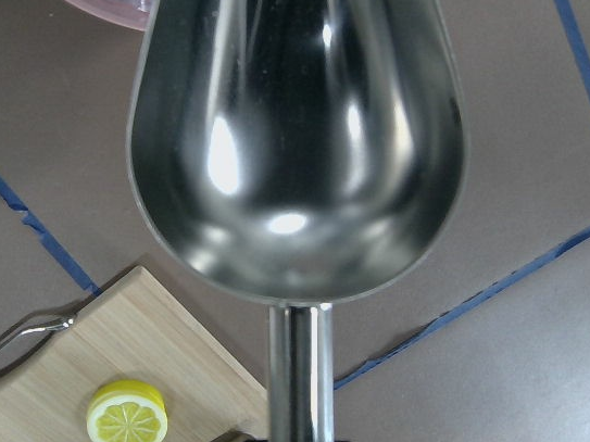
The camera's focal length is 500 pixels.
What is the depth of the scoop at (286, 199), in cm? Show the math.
True size ≈ 7.9 cm
Edges: (137, 199), (452, 199)
Size in the image = 452 − 137 = 315 px
Depth = focal length × true size / size in the image = 500 × 7.9 / 315 = 12.5 cm
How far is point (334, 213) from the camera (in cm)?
11.7
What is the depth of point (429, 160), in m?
0.124
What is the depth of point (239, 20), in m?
0.115
